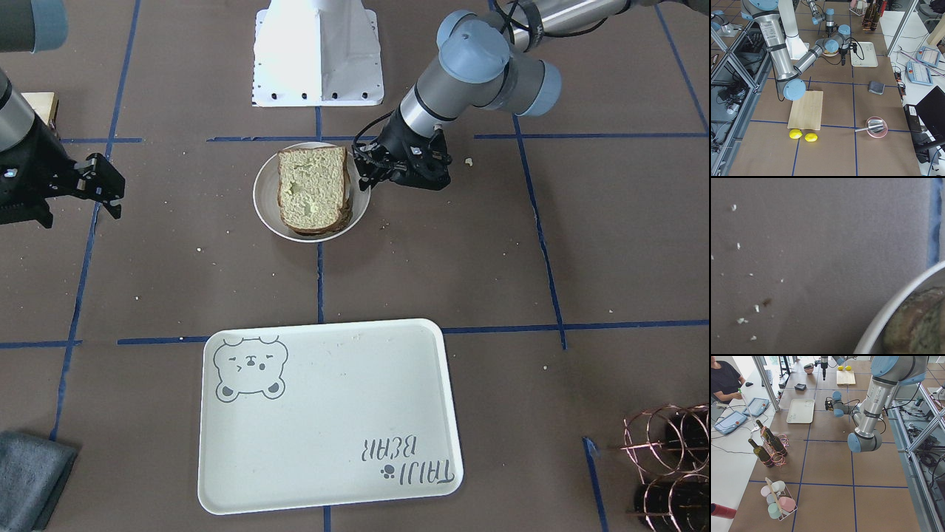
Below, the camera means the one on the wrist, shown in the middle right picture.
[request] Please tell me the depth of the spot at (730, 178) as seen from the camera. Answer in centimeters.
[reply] Maybe 16.0 cm.
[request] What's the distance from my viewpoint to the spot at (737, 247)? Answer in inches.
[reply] Roughly 6.3 in.
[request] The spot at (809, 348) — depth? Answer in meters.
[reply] 0.173 m.
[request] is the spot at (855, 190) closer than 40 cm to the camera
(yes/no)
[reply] Yes.
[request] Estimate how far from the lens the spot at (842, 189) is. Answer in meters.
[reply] About 0.188 m.
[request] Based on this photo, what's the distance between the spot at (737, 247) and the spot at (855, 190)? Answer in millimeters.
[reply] Roughly 80 mm.
